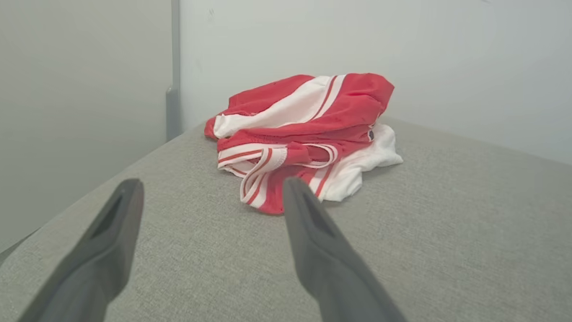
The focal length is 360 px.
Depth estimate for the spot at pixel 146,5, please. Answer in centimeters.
73.8 cm from the camera.

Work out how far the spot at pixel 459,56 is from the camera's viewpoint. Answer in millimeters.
About 649 mm from the camera.

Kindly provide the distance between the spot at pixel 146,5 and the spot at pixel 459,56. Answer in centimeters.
Approximately 62.4 cm.

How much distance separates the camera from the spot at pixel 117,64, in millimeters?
Its depth is about 718 mm.

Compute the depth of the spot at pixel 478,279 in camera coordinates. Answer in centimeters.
27.9 cm or so.

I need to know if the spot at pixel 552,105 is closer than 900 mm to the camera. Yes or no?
Yes.

